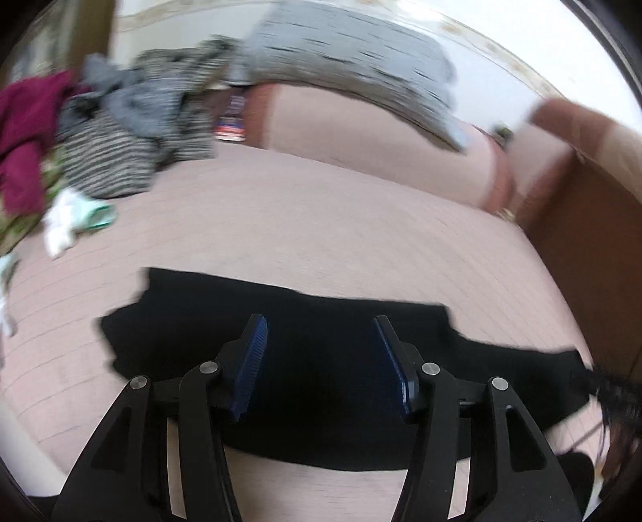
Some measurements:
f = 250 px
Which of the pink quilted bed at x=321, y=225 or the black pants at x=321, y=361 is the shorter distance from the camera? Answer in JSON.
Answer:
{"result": "black pants"}
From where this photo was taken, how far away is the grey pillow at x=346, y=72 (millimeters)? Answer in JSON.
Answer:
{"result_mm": 453}
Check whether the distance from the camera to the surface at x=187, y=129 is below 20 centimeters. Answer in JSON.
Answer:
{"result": false}
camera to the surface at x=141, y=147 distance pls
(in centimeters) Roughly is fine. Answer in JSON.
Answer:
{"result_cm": 31}
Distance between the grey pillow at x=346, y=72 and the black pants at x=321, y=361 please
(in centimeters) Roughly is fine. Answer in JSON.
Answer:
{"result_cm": 59}
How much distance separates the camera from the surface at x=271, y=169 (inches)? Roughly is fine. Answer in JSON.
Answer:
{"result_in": 18}
